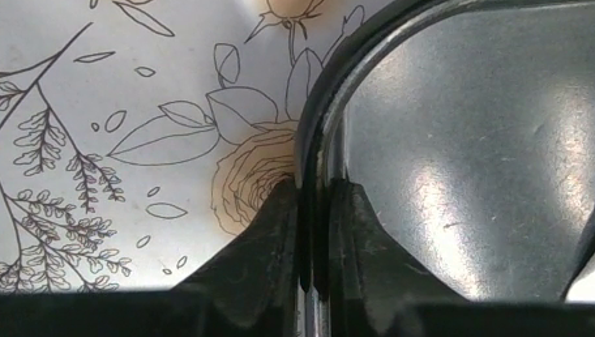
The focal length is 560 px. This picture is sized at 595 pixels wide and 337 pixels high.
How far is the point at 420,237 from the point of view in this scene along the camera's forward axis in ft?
0.562

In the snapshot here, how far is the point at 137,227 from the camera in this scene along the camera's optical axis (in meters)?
0.148

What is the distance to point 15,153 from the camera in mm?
129

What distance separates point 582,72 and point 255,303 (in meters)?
0.123

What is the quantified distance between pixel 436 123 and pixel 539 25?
3.7cm

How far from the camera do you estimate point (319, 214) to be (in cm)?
12.7

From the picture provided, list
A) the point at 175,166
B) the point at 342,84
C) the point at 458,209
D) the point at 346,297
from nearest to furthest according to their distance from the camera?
the point at 346,297, the point at 342,84, the point at 175,166, the point at 458,209

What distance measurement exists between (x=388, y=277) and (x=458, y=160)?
84 mm

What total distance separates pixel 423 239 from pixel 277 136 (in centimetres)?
6.2

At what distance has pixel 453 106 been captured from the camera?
0.147 meters

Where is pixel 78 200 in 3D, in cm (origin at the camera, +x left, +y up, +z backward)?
(5.3, -0.7, -14.0)

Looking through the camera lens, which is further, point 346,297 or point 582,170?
point 582,170

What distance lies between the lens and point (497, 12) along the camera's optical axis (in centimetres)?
13.3

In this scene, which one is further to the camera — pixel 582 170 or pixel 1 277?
pixel 582 170

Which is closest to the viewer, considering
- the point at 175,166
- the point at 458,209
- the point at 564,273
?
the point at 175,166

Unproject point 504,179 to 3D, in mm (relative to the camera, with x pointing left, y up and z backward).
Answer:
(-62, -3, -166)

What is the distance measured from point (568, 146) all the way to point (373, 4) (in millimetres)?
81

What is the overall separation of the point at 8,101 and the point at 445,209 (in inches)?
4.66

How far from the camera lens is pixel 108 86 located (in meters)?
0.125

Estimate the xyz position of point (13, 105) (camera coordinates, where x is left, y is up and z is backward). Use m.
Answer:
(0.061, 0.014, -0.123)

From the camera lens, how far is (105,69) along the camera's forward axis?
122 mm

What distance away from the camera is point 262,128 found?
0.454ft

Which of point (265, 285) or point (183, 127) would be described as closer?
point (265, 285)
